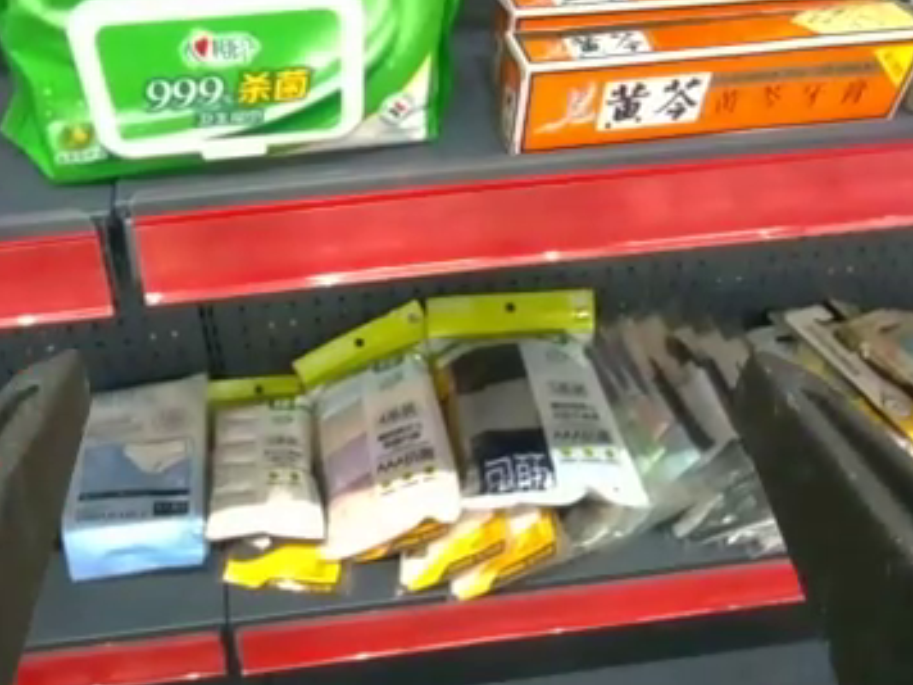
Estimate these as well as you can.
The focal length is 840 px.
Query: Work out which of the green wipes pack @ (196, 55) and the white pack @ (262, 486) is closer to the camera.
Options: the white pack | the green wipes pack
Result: the green wipes pack
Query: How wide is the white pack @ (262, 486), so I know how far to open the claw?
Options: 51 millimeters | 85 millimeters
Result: 85 millimeters
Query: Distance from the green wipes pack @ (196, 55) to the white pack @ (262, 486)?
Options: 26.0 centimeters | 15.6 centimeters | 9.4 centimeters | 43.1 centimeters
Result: 43.1 centimeters
